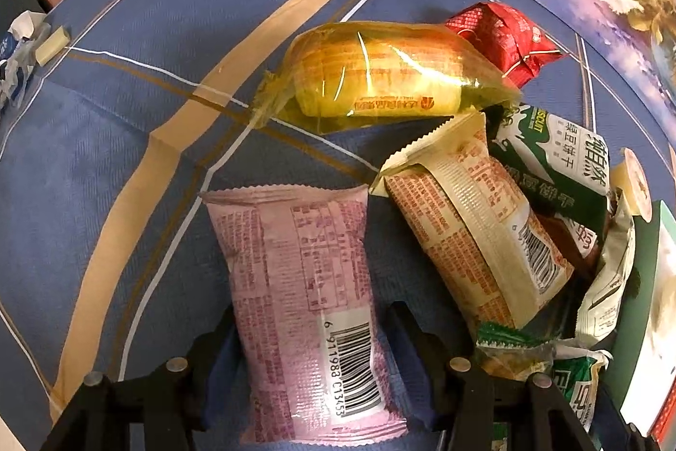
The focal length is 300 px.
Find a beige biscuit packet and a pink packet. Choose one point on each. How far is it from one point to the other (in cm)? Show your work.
Beige biscuit packet: pixel (470, 217), depth ~ 9.4 cm
Pink packet: pixel (291, 243), depth ~ 9.1 cm
Gap in the image plane ~ 6.3 cm
Depth gap = 9.4 - 9.1 = 0.3 cm
Total distance = sqrt(gap in the image plane**2 + depth gap**2) = sqrt(6.3**2 + 0.3**2) = 6.3 cm
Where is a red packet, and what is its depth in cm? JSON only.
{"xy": [499, 32], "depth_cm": 10.1}
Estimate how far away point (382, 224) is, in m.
0.127
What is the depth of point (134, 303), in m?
0.120
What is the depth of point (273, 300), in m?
0.088
